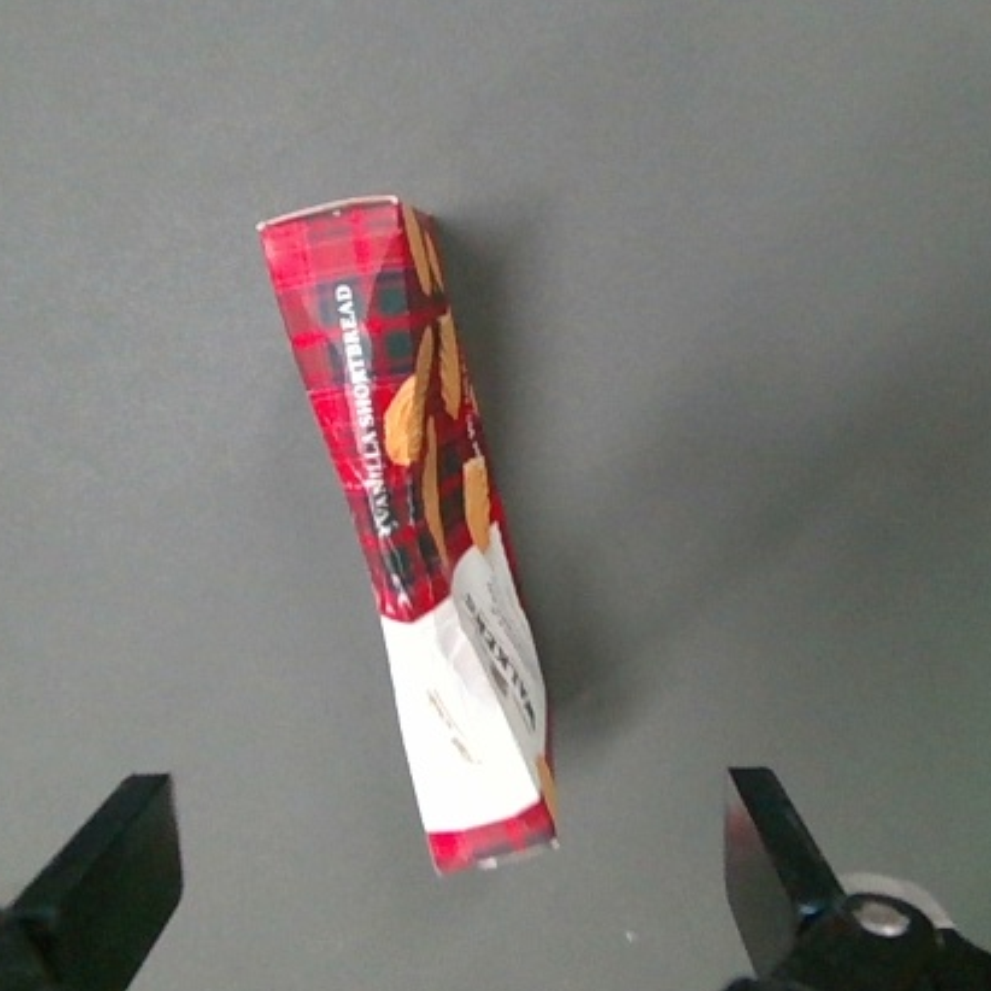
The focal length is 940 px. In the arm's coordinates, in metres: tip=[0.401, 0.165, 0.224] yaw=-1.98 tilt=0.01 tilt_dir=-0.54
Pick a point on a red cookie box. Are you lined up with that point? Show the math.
Red cookie box: pixel (420, 541)
Spot straight below the gripper: (477, 544)
Gap right in the image ≈ -0.013 m
Gap up in the image ≈ 0.016 m
Image right, in the arm's axes = (cos(yaw), sin(yaw)) = (cos(-1.98), sin(-1.98)) = (-0.398, -0.917)
Image up, in the arm's axes = (-sin(yaw), cos(yaw)) = (0.917, -0.398)
Move = gap right * image right + gap up * image up = -0.013 * (-0.398, -0.917) + 0.016 * (0.917, -0.398) = (0.020, 0.006) m
Goal = tip + move = (0.401, 0.165) + (0.020, 0.006) = (0.421, 0.171) m
Distance to move = sqrt(0.020^2 + 0.006^2) = 0.021 m
Lined up (within 0.02 m)? 0.021 >= 0.02, so no
